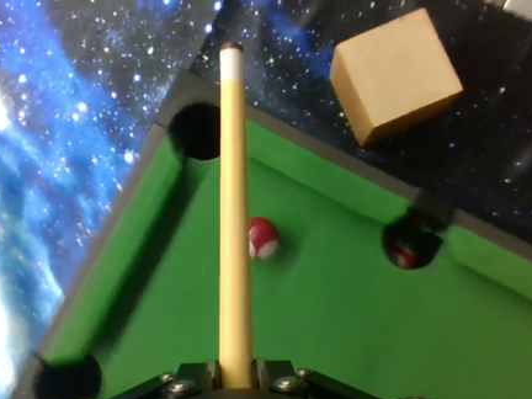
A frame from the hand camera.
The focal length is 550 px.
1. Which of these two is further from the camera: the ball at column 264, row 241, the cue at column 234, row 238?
The ball.
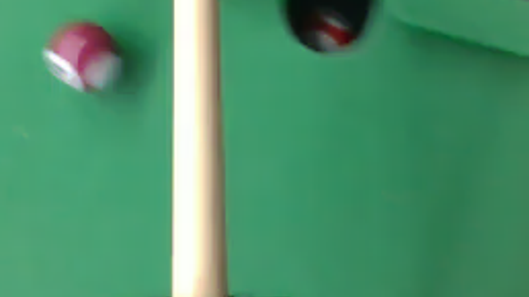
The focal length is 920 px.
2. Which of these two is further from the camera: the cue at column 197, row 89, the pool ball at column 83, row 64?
The pool ball.
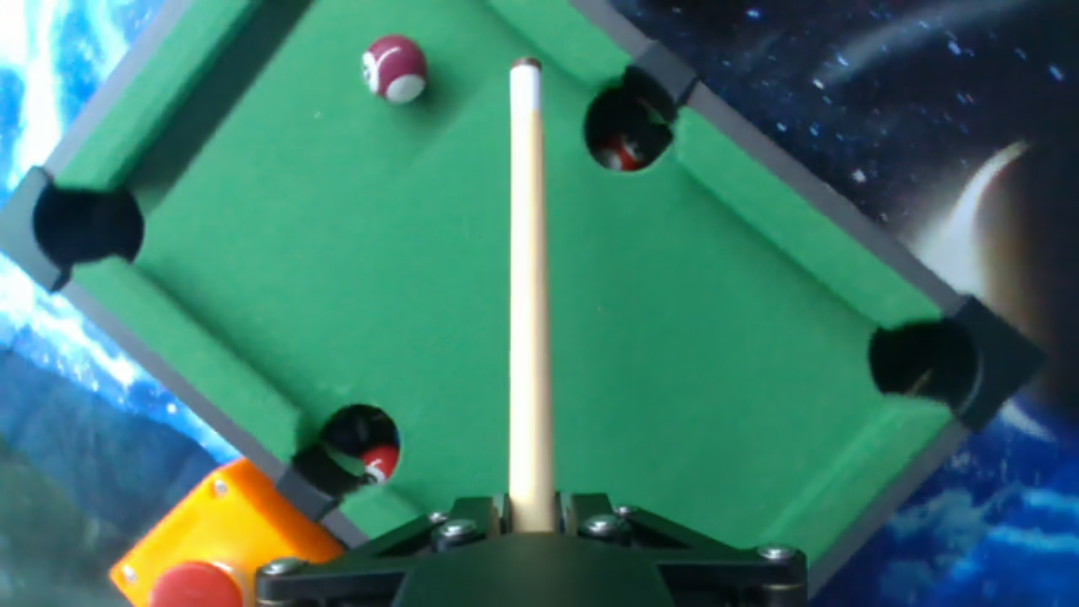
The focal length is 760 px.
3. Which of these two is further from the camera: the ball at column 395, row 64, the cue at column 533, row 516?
The ball.
